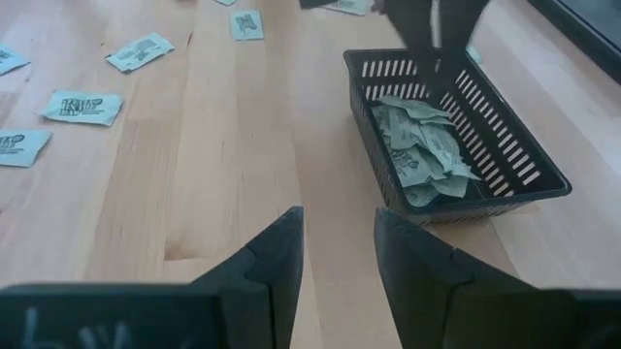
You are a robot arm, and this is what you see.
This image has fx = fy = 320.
For this image, determine the depth of the point at (95,174). Measure in inches. Number only.
9.2
For this image, determine the depth of the point at (277,53). Measure in inches. Number only.
13.5
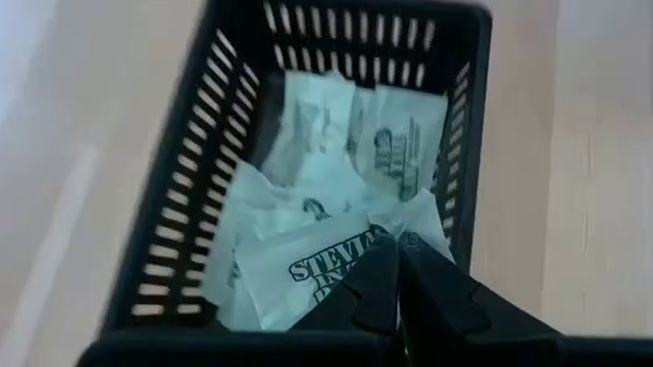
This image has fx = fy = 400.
For this image, determine the depth of the point at (546,133). Measure in inches. Number only.
7.4
For this image, determine the depth of the point at (158,191). Measure in inches. Number only.
5.6
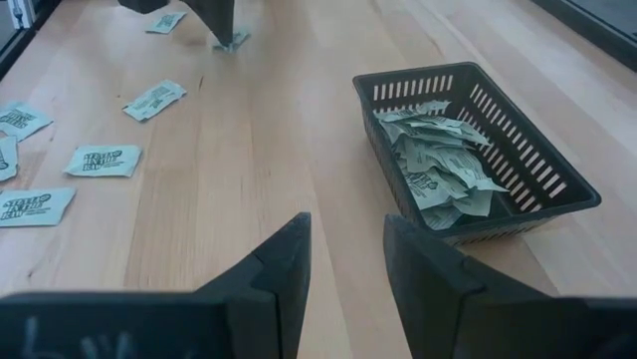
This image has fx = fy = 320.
For this image, determine the depth of the point at (612,292). Measure in inches. Number only.
8.1
For this image, determine the depth of the point at (278,61). Measure in inches. Number only.
15.2
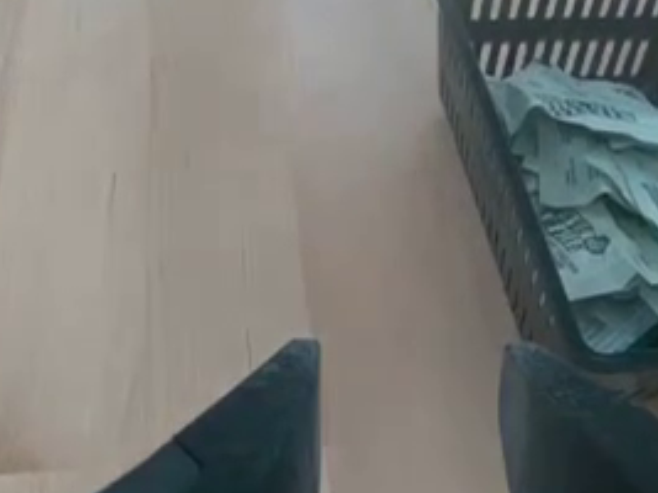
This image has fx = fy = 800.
For this image, determine the depth of the point at (614,454). Measure in inches. Number only.
2.8
For this image, determine the depth of the point at (434,97). Measure in inches. Number only.
11.8
